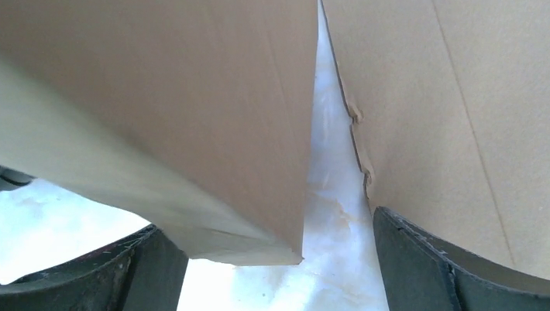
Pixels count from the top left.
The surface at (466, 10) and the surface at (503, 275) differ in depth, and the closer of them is the surface at (503, 275).
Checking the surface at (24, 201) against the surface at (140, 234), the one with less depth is the surface at (140, 234).
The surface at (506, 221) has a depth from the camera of 15.5 cm.
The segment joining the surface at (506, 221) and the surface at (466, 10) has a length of 11.7 cm.
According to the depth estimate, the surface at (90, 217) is 21.9 cm from the camera.
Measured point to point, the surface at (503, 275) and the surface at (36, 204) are 26.7 cm apart.
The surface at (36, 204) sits 23.2 cm from the camera.
